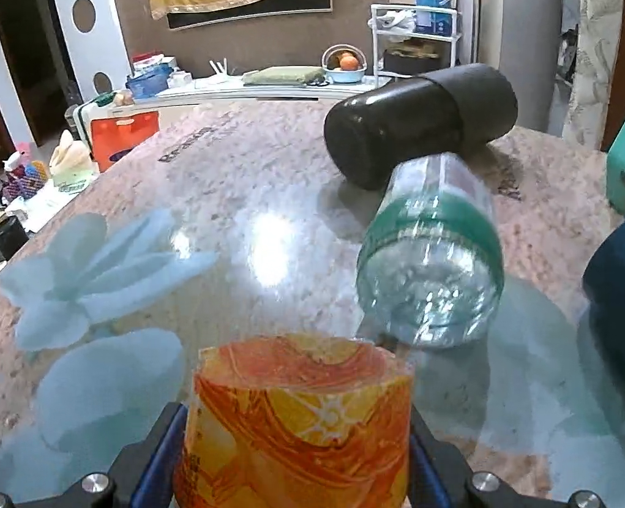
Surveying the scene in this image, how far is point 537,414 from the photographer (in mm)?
134

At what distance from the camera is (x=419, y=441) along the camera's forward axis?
0.282 ft

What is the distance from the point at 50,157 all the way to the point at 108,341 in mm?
3637

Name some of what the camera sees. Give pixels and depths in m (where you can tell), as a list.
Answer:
- orange cup (297, 466): 0.063 m
- clear bottle (432, 270)

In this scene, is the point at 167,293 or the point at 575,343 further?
the point at 167,293

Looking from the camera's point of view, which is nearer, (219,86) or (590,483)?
(590,483)

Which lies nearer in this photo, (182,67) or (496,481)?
(496,481)

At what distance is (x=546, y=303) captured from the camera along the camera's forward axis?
0.599ft

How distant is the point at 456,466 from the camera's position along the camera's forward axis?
0.075 meters

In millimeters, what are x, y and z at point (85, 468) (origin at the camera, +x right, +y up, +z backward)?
(-102, -93, -125)

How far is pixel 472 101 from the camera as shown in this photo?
0.263m

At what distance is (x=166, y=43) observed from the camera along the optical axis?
204.6 centimetres

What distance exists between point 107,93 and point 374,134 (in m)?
2.832

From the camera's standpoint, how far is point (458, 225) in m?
0.134

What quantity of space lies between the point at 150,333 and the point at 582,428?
0.223 meters

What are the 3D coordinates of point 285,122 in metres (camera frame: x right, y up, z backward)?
(-0.028, 0.148, -0.402)

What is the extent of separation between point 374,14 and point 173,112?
4.207 feet

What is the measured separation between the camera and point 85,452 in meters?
0.131
